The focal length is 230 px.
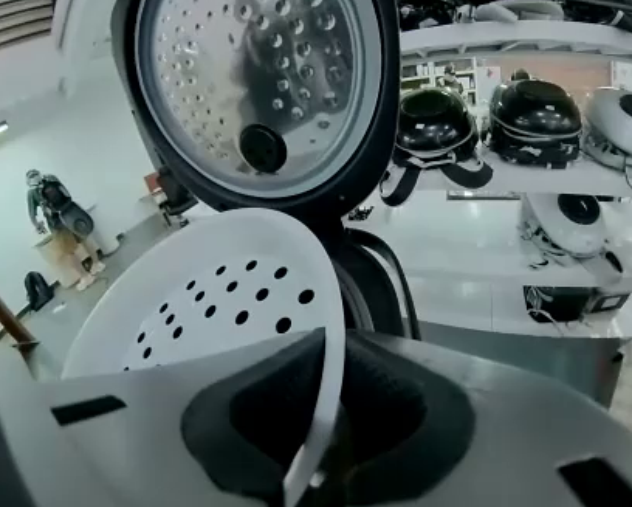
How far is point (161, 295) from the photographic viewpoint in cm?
18.8

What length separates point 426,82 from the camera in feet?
12.017

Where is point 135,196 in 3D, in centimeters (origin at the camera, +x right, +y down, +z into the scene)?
(-315.0, -88.8, 346.8)

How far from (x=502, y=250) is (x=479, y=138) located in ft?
1.593

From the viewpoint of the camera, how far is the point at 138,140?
10.791 feet

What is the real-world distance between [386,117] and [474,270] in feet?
3.040

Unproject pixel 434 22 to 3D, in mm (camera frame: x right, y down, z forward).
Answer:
(311, -605, 394)

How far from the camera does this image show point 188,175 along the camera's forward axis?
0.233m

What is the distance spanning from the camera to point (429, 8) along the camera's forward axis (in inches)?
14.87

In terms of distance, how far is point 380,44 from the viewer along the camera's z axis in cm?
10.1

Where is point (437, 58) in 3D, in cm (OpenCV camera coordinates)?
(56.2, -89.5, 77.4)

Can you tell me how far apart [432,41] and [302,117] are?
23.02 inches

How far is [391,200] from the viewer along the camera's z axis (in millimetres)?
674

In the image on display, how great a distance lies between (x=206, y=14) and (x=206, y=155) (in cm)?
13.3

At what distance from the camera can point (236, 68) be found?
0.487ft

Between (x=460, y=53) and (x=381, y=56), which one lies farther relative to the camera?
(x=460, y=53)

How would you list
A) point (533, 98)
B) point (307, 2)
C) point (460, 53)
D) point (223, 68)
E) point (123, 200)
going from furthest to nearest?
1. point (123, 200)
2. point (460, 53)
3. point (533, 98)
4. point (223, 68)
5. point (307, 2)

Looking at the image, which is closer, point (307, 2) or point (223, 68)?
point (307, 2)

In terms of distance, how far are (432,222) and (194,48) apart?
1254 millimetres

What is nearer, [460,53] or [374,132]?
[374,132]

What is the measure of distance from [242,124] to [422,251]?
3.295ft

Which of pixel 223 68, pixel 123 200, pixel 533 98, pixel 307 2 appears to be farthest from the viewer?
pixel 123 200

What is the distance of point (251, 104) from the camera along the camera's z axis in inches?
6.67
